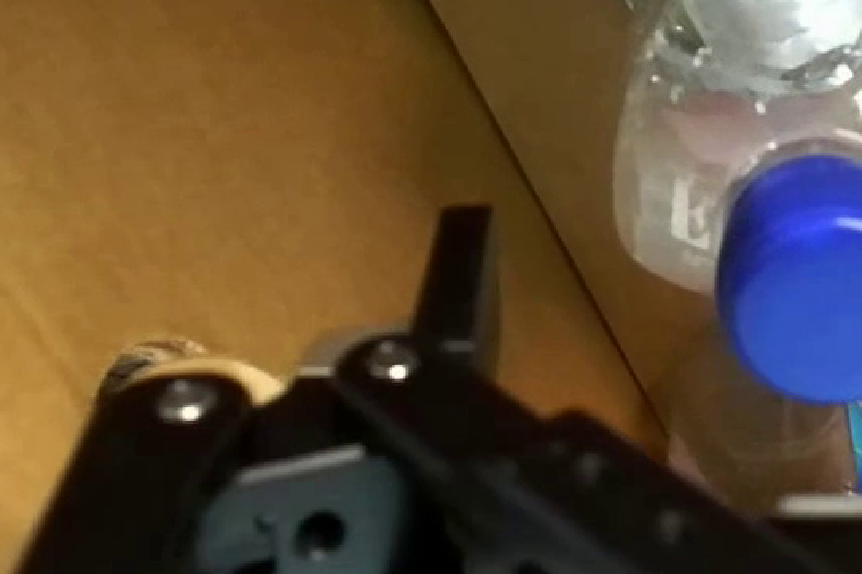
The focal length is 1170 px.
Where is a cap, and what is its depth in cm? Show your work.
Pixel: (826, 259)
Opposite edges: (830, 155), (830, 401)
Apparent size = 401 - 155 = 246 px
Actual size: about 3.4 cm
Distance from the camera = focal length * actual size / apparent size = 1170 * 3.4 / 246 = 16.2 cm
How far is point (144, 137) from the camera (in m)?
0.209
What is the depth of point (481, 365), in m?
0.127
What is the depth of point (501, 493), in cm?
9.0
